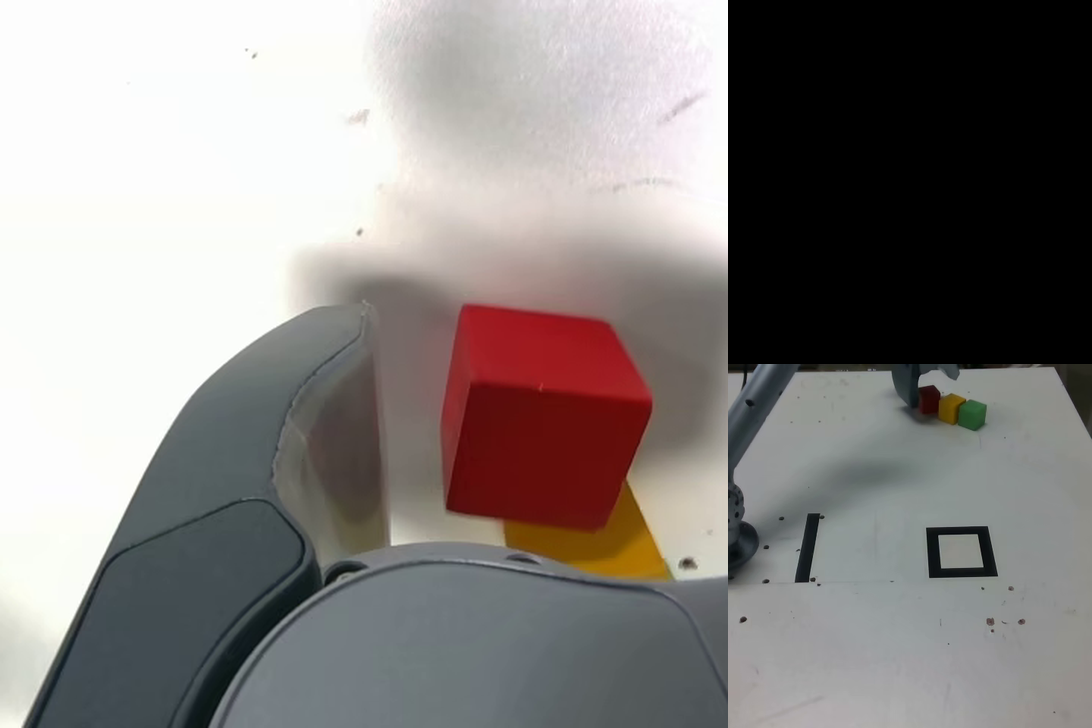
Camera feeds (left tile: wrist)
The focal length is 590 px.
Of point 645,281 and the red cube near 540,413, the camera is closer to the red cube near 540,413.
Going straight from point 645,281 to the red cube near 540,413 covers 57 millimetres.
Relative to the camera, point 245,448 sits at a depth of 84 millimetres.
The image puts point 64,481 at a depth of 206 millimetres.
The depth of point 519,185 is 145 millimetres.
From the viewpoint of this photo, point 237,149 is 146 millimetres away.
